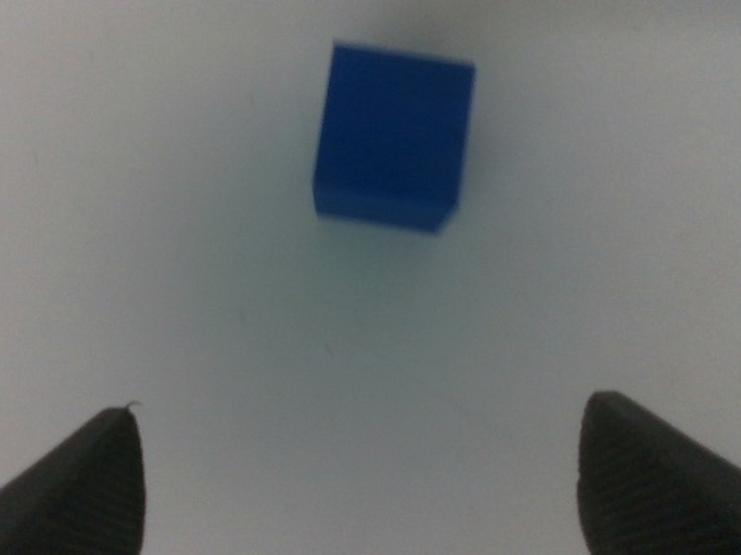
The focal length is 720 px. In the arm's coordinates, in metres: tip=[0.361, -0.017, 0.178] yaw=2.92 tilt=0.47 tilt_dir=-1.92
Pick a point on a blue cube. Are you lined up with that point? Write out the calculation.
Blue cube: at (393, 135)
Spot straight below the gripper: (327, 391)
Gap right in the picture ~ 0.023 m
Gap up in the picture ~ 0.086 m
Picture right, in the arm's axes = (cos(yaw), sin(yaw)) = (cos(2.92), sin(2.92)) = (-0.976, 0.220)
Picture up, in the arm's axes = (-sin(yaw), cos(yaw)) = (-0.220, -0.976)
Move = gap right * picture right + gap up * picture up = 0.023 * (-0.976, 0.220) + 0.086 * (-0.220, -0.976) = (-0.041, -0.079) m
Goal = tip + move = (0.361, -0.017) + (-0.041, -0.079) = (0.320, -0.096) m
Length of the move = sqrt((-0.041)**2 + (-0.079)**2) = 0.089 m
Lined up (within 0.02 m)? 0.089 >= 0.02, so no
